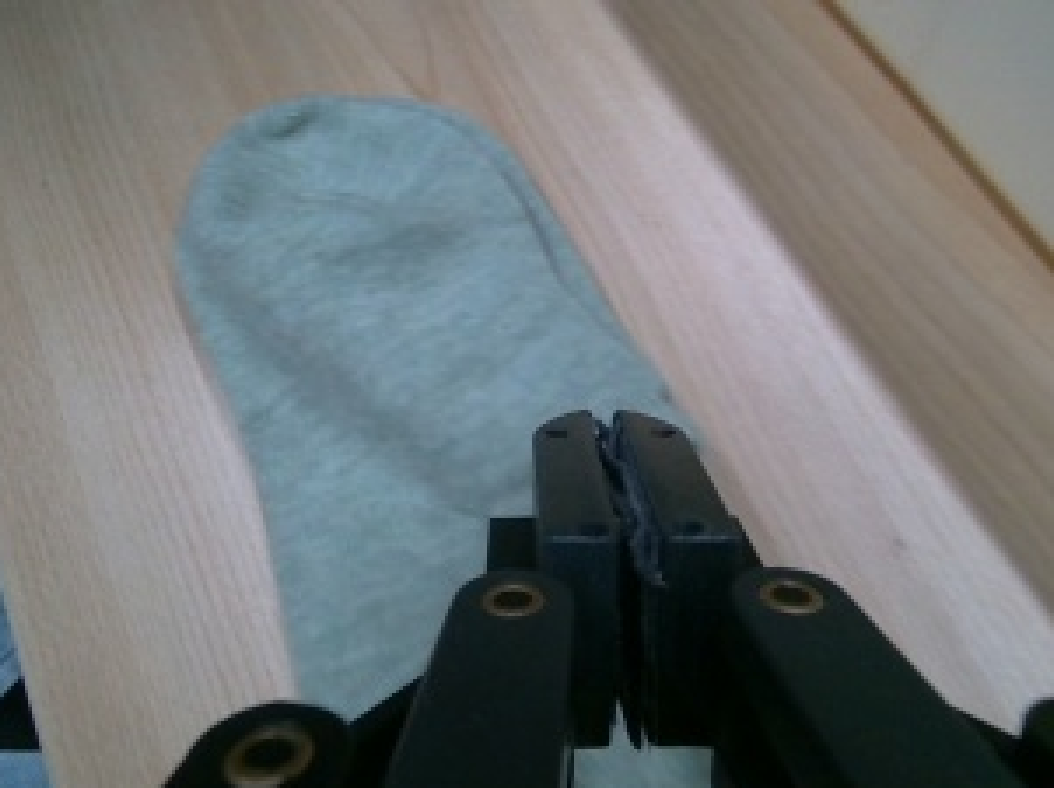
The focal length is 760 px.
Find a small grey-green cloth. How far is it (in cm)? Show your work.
Pixel: (400, 316)
Endpoints: (249, 450), (569, 242)
Size in the image = √((569 − 249)² + (450 − 242)²) = 382 px
True size ≈ 7.9 cm
Depth = focal length × true size / size in the image = 760 × 7.9 / 382 = 15.7 cm
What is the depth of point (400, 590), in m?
0.143
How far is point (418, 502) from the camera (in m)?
0.146
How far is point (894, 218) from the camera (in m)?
0.157
